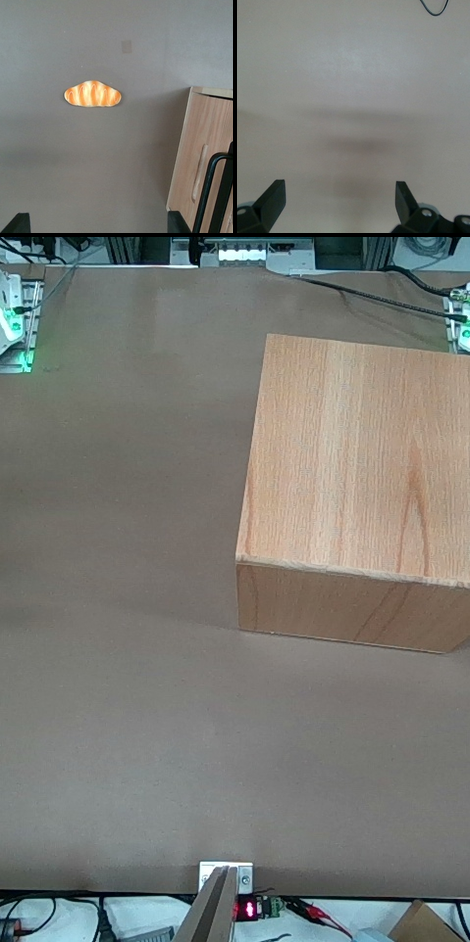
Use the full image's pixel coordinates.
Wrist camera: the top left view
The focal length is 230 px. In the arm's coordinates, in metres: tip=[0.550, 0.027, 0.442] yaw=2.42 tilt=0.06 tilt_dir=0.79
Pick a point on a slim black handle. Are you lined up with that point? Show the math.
Slim black handle: pixel (222, 189)
Spot straight below the gripper: (109, 112)
Gap right in the picture ~ 0.179 m
Gap up in the picture ~ -0.087 m
Picture right, in the arm's axes = (cos(yaw), sin(yaw)) = (cos(2.42), sin(2.42)) = (-0.751, 0.661)
Picture up, in the arm's axes = (-sin(yaw), cos(yaw)) = (-0.661, -0.751)
Move = gap right * picture right + gap up * picture up = 0.179 * (-0.751, 0.661) + (-0.087) * (-0.661, -0.751) = (-0.077, 0.184) m
New position = tip + move = (0.550, 0.027) + (-0.077, 0.184) = (0.473, 0.211) m
Length of the move = sqrt((-0.077)**2 + 0.184**2) = 0.199 m
Lined up (within 0.02 m)? 0.199 >= 0.02, so no
